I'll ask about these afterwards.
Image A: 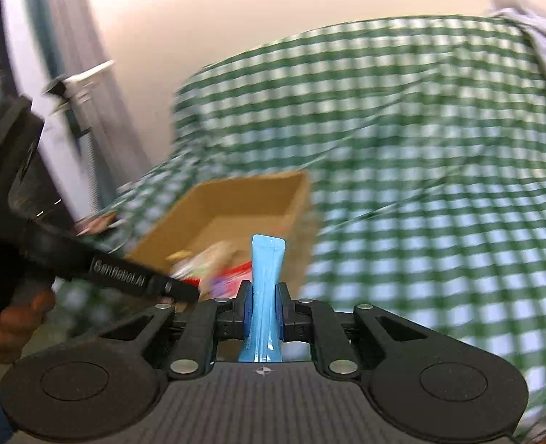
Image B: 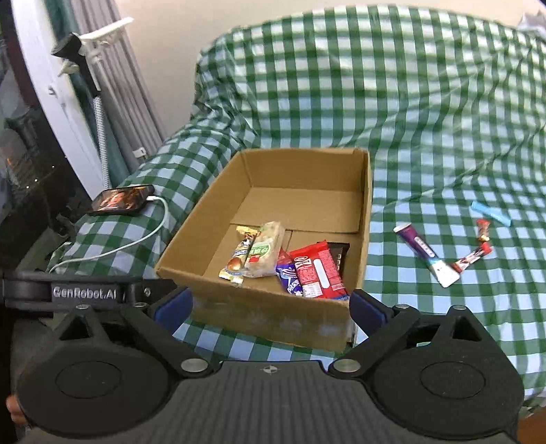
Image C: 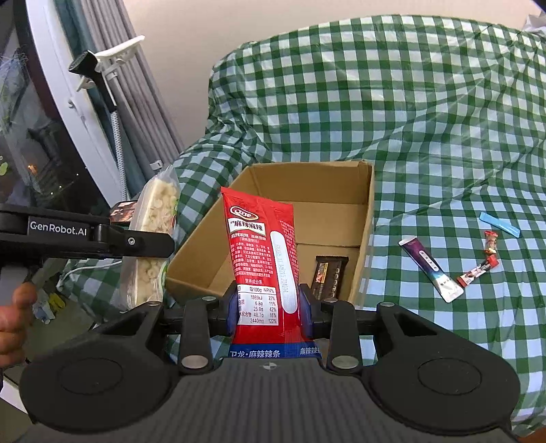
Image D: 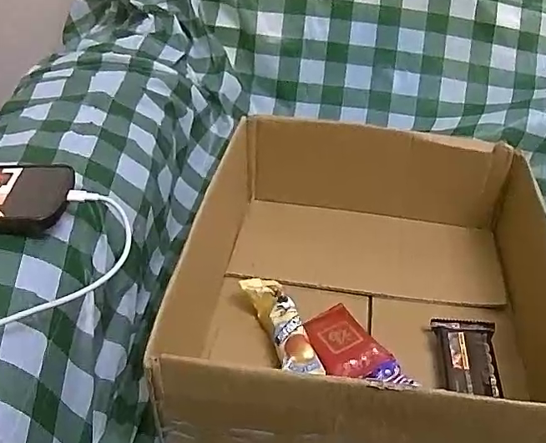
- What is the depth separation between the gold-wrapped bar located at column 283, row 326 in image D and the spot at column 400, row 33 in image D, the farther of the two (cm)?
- The spot at column 400, row 33 in image D is 28.6 centimetres farther back.
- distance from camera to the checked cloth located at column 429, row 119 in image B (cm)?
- The camera is 50.3 centimetres from the checked cloth located at column 429, row 119 in image B.
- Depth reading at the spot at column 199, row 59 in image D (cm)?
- That's 77.2 centimetres.
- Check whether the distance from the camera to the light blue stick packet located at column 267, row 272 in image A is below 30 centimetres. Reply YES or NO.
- YES.
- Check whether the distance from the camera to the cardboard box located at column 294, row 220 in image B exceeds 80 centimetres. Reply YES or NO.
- NO.
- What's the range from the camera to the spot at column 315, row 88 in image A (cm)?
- Roughly 65.4 centimetres.
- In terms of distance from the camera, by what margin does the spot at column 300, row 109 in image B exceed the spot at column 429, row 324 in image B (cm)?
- By about 59.0 centimetres.
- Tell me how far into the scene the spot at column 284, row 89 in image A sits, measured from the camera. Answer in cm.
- About 68.2 centimetres from the camera.
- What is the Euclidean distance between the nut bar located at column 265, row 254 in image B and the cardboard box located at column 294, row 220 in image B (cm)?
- Roughly 13.5 centimetres.
